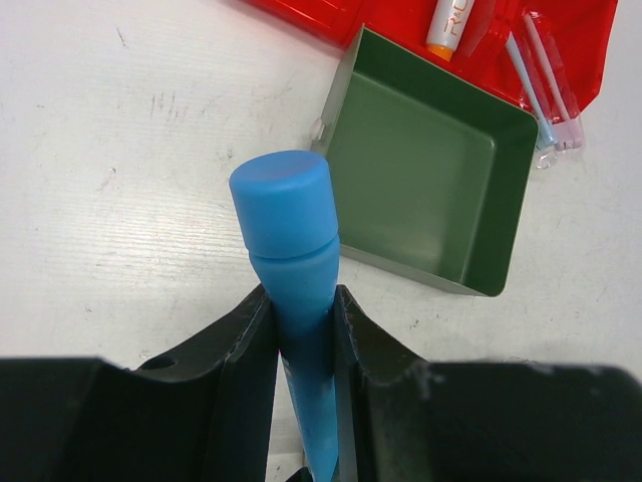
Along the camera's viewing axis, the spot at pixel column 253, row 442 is 0.097 metres out.
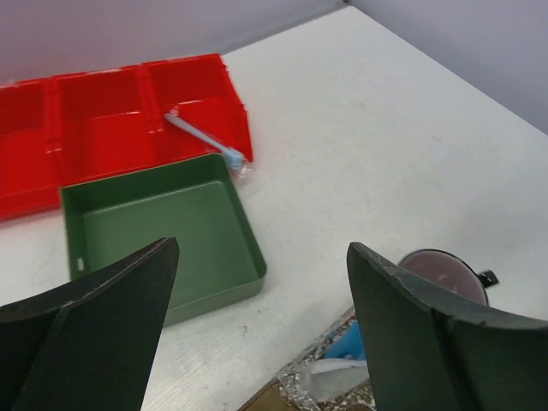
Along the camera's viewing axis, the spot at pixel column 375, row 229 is 0.468 metres out.
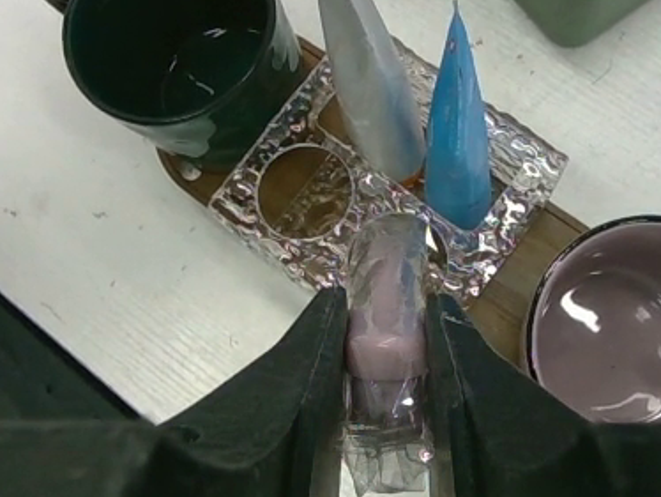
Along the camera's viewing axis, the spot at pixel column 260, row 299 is 0.371 metres out.
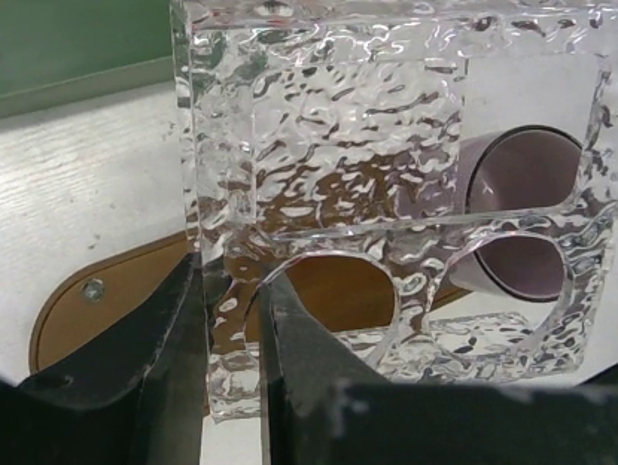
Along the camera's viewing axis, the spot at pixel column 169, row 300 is 0.109 metres out.
